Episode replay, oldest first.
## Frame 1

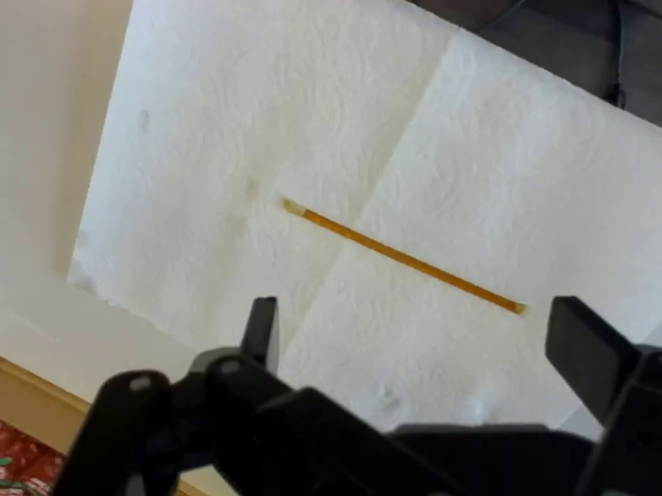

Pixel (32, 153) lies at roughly 36.9 cm from the camera.
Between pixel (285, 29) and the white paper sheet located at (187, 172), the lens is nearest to pixel (285, 29).
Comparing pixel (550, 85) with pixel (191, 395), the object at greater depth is pixel (550, 85).
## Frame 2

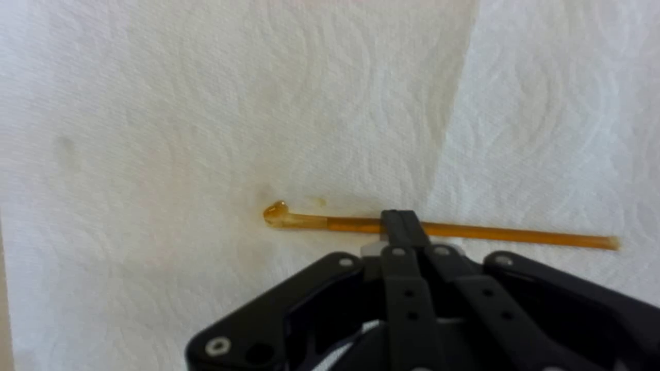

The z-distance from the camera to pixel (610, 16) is 14.9 cm.
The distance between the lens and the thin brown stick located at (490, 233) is 17.3 cm.
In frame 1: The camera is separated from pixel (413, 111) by 29.0 cm.
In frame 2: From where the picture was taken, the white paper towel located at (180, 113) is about 15.7 cm away.
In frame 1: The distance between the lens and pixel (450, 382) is 34.0 cm.
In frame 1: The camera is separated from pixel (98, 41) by 32.8 cm.
